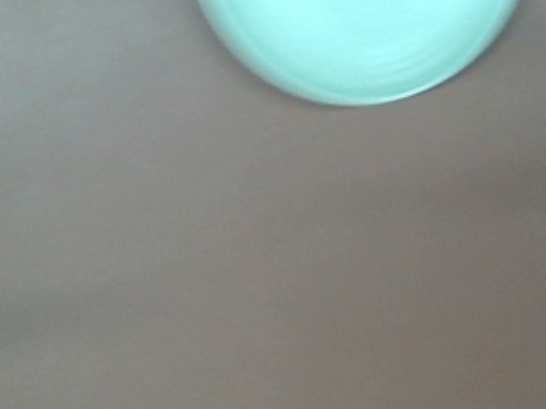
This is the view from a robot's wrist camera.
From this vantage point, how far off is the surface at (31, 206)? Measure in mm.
505

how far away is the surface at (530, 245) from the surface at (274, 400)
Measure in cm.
22.3

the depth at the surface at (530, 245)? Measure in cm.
47.9

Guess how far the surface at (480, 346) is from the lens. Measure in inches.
19.8

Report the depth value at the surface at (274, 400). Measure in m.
0.526

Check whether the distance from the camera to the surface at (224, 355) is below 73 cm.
yep

